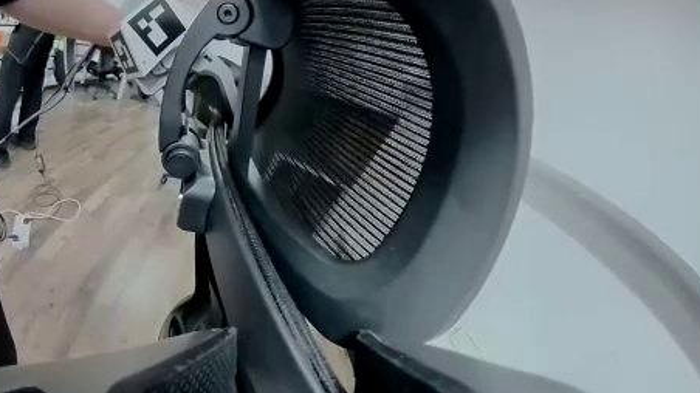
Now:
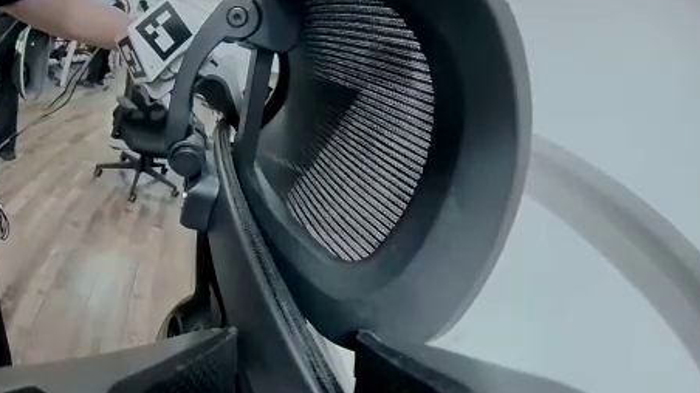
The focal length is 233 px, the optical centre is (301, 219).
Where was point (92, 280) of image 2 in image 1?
[165, 271]
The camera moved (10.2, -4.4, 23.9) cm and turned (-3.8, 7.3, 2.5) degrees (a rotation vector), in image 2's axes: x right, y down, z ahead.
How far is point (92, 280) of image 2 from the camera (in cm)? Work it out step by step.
Match in image 1: (165, 271)
Lens distortion: too large to triangulate
Depth by eye ≈ 91.5 cm
